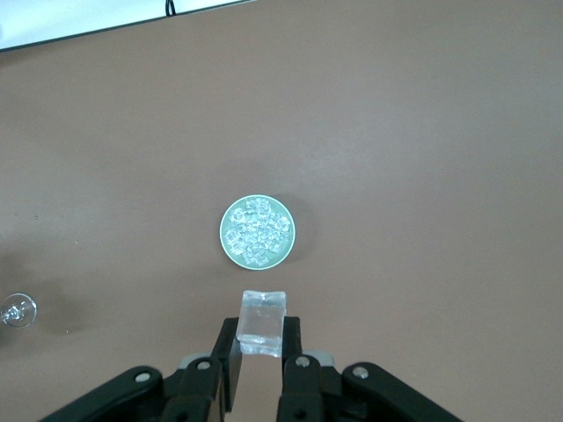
Would you advise leaving a bigger empty area for the green bowl seen at (278,211) than for the ice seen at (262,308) on a desk? yes
Centered and lined up on top of the green bowl seen at (278,211), would the ice extend past both ends of it? no
